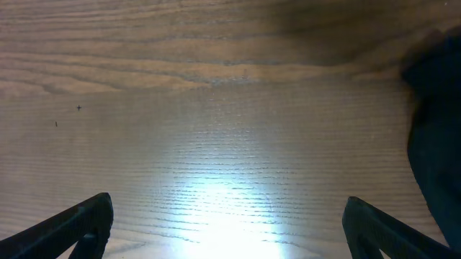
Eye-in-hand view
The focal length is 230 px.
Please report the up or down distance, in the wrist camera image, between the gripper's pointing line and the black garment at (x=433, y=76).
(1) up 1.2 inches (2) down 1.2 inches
(1)
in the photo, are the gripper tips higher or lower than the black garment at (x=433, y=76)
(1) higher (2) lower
(2)
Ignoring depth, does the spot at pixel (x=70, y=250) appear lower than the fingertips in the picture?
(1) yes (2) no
(1)
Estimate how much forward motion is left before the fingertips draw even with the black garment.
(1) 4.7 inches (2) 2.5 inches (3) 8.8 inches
(1)
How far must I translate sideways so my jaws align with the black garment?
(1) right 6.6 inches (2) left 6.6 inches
(1)
